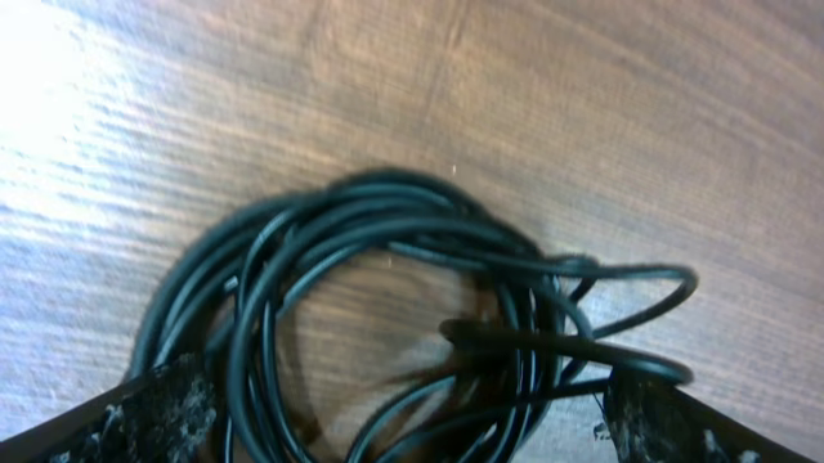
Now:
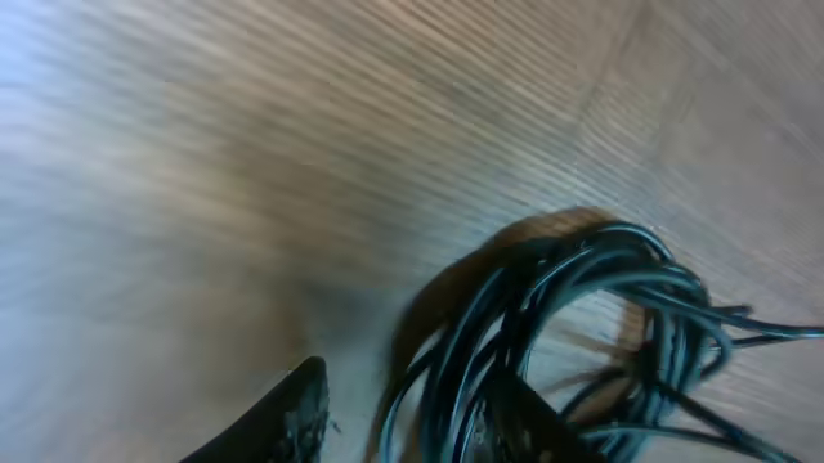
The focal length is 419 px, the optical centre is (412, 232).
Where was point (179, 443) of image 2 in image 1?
out of view
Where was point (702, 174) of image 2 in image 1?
[511, 105]
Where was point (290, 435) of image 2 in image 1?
on the gripper
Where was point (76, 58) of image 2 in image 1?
out of view
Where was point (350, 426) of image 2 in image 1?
hidden
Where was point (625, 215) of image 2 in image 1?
[406, 152]
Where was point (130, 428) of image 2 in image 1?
out of view
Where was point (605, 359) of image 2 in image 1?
[437, 338]
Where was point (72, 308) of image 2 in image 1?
out of view
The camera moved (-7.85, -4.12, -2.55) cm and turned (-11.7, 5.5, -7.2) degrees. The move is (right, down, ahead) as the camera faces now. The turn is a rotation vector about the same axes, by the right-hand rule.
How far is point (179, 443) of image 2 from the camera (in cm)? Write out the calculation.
Same point in image 1: out of view, so can't triangulate
Depth by eye ≈ 9.7 cm
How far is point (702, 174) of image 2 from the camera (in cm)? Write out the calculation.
Same point in image 1: (511, 105)
Lens distortion: small
With the camera's turn undone = (511, 105) rotated by (11.7, -5.5, 7.2) degrees = (497, 20)
Disparity in x = 497 - 702 = -205 px
Pixels from centre = 497 - 412 = 85 px
Depth = (focal length · move right - pixels from centre · move ahead) / disparity = (419 · (-7.85) - 85 · (-2.55)) / (-205) = (-3289.15 - (-216.75)) / (-205) = -3072.4 / (-205) = 15.0 cm
